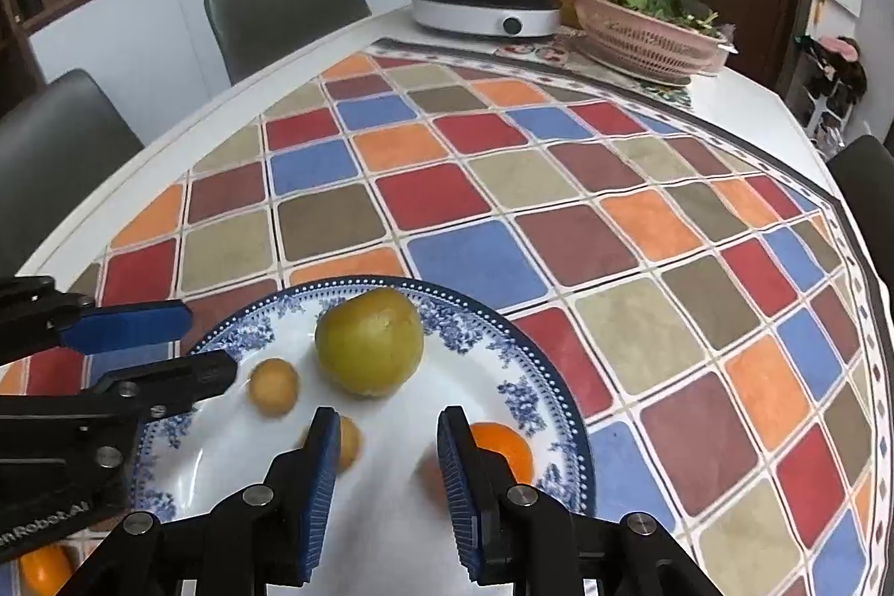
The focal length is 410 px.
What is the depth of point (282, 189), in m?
0.309
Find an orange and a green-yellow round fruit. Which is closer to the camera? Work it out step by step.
Orange: pixel (494, 437), depth ~ 14.9 cm
Green-yellow round fruit: pixel (369, 339), depth ~ 16.9 cm
Compare the depths: 14.9 < 16.9
Answer: orange
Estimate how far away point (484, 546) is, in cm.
6.8
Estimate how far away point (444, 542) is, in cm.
15.4
